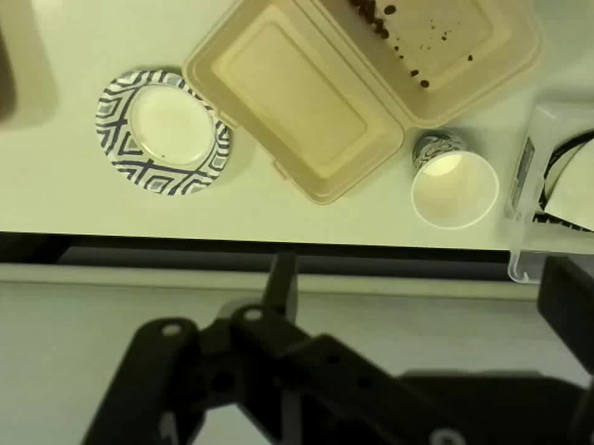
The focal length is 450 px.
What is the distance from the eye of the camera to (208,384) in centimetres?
11.5

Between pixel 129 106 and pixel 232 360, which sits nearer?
pixel 232 360

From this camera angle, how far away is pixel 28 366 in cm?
58.5

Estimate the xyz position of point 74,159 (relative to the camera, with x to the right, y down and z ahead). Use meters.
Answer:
(-0.281, -0.080, 0.601)

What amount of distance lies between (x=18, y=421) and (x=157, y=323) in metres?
0.534

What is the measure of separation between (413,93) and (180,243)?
40.2cm

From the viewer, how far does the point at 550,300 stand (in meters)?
0.147

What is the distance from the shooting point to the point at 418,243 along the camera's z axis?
614mm

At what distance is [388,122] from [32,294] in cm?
56.4

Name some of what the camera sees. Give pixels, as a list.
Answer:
- clear plastic bin (524, 210)

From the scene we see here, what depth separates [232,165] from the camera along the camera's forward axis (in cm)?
58.0

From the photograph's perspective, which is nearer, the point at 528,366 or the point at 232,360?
the point at 232,360

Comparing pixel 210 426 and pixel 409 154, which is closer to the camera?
pixel 210 426

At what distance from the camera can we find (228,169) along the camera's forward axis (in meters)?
0.584

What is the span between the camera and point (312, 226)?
2.019 ft

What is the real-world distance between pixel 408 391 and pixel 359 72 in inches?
17.53

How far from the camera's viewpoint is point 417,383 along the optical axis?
0.298 ft

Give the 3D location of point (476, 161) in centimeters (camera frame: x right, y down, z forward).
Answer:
(19.0, -6.5, 46.7)
